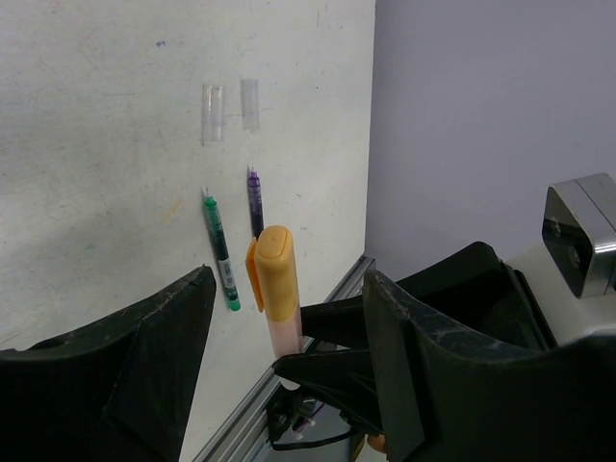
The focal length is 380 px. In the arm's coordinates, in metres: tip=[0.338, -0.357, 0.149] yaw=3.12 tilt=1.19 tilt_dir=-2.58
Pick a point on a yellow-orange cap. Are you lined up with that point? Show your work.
Yellow-orange cap: pixel (270, 260)
Where the gripper would land if it went straight down: (274, 274)
Error right in the image ≈ -0.002 m
Error up in the image ≈ 0.006 m
Image right, in the arm's axes = (cos(yaw), sin(yaw)) = (cos(3.12), sin(3.12)) = (-1.000, 0.022)
Image up, in the arm's axes = (-sin(yaw), cos(yaw)) = (-0.022, -1.000)
Move = error right × image right + error up × image up = -0.002 × (-1.000, 0.022) + 0.006 × (-0.022, -1.000) = (0.002, -0.006) m
Target = tip + move = (0.338, -0.357) + (0.002, -0.006) = (0.340, -0.363) m
Length of the move = √(0.002² + (-0.006)²) = 0.006 m
Lined up (within 0.02 m)? 0.006 < 0.02, so yes
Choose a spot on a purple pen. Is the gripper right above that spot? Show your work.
Purple pen: pixel (253, 178)
Where the gripper would land if it went straight down: (274, 274)
Error right in the image ≈ 0.162 m (measured in the arm's xy plane; from this camera angle, the point appears left of the landing spot)
Error up in the image ≈ -0.001 m
Image right, in the arm's axes = (cos(yaw), sin(yaw)) = (cos(3.12), sin(3.12)) = (-1.000, 0.022)
Image up, in the arm's axes = (-sin(yaw), cos(yaw)) = (-0.022, -1.000)
Move = error right × image right + error up × image up = 0.162 × (-1.000, 0.022) + (-0.001) × (-0.022, -1.000) = (-0.162, 0.005) m
Target = tip + move = (0.338, -0.357) + (-0.162, 0.005) = (0.176, -0.352) m
Length of the move = √((-0.162)² + 0.005²) = 0.162 m
Lined up (within 0.02 m)? 0.162 ≥ 0.02, so no
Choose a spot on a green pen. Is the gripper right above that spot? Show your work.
Green pen: pixel (210, 207)
Where the gripper would land if it went straight down: (274, 274)
Error right in the image ≈ 0.104 m (measured in the arm's xy plane; from this camera angle, the point appears left of the landing spot)
Error up in the image ≈ -0.013 m (measured in the arm's xy plane; from this camera angle, the point appears above the landing spot)
Image right, in the arm's axes = (cos(yaw), sin(yaw)) = (cos(3.12), sin(3.12)) = (-1.000, 0.022)
Image up, in the arm's axes = (-sin(yaw), cos(yaw)) = (-0.022, -1.000)
Move = error right × image right + error up × image up = 0.104 × (-1.000, 0.022) + (-0.013) × (-0.022, -1.000) = (-0.104, 0.015) m
Target = tip + move = (0.338, -0.357) + (-0.104, 0.015) = (0.234, -0.342) m
Length of the move = √((-0.104)² + 0.015²) = 0.105 m
Lined up (within 0.02 m)? 0.105 ≥ 0.02, so no
